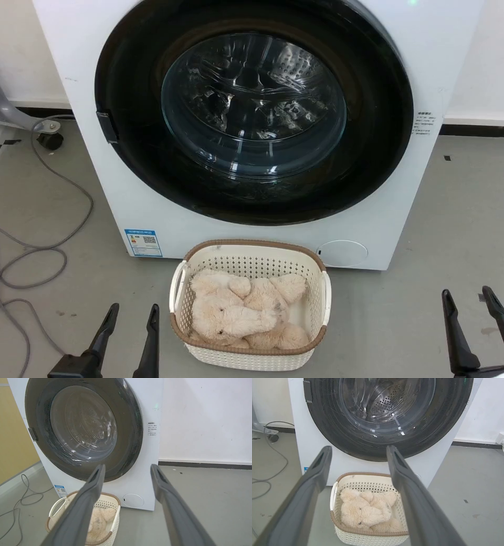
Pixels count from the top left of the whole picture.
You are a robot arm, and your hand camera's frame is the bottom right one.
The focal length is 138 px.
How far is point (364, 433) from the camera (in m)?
0.508
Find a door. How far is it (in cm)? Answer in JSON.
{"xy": [388, 394], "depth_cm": 47.9}
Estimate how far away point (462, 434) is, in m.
1.102
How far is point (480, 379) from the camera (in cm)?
40.9
